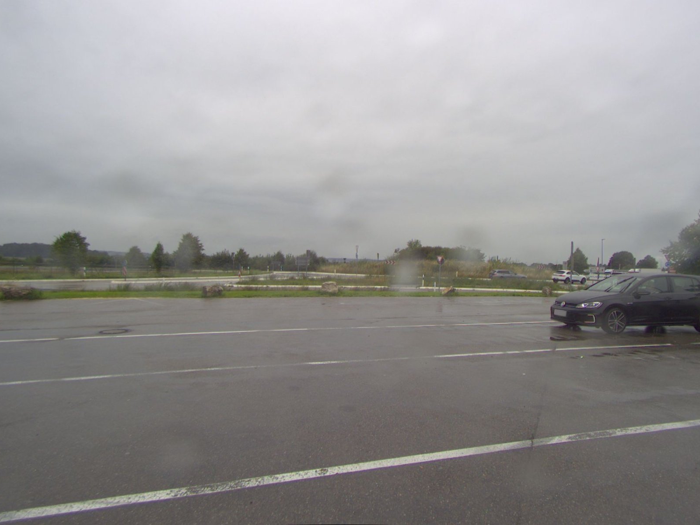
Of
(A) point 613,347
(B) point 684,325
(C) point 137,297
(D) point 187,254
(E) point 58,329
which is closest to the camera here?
(A) point 613,347

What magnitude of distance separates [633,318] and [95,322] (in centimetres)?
1318

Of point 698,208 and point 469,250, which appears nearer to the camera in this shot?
point 698,208

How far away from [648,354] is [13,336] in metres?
12.1

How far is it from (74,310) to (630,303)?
1480 centimetres

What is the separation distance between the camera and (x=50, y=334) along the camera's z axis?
8685 millimetres

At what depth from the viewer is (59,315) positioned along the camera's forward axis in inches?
440

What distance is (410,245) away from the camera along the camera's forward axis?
77.2 meters

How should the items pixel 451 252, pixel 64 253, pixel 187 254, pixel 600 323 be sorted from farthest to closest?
pixel 451 252 → pixel 187 254 → pixel 64 253 → pixel 600 323

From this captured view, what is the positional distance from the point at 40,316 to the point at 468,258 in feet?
212

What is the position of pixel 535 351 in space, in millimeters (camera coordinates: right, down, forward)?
(3297, 1509, 7704)

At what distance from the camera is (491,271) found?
53.2 meters

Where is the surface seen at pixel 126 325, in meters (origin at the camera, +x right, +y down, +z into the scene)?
(-5.17, 1.41, 9.84)

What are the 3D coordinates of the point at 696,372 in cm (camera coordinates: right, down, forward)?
(511, 155, 644)

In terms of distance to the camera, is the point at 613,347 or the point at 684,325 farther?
the point at 684,325

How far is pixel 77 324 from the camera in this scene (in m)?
10.1

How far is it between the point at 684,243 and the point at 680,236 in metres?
0.46

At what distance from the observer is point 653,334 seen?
32.8 ft

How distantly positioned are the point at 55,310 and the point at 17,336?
3.92 m

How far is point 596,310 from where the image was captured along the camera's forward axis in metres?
10.7

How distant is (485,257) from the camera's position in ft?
256

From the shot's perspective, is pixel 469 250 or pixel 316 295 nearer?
pixel 316 295

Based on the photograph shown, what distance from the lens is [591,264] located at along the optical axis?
1922 inches
